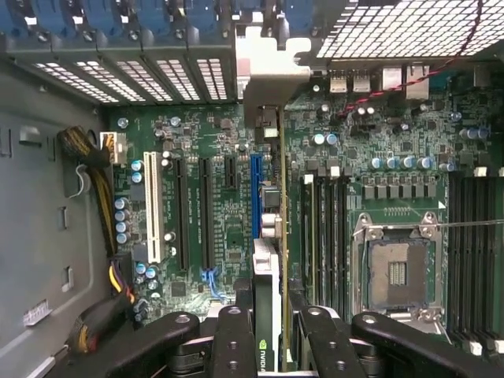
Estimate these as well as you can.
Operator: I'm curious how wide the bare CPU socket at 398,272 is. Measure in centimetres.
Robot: Roughly 4.8 centimetres
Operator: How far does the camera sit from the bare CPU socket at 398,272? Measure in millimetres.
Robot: Roughly 258 millimetres
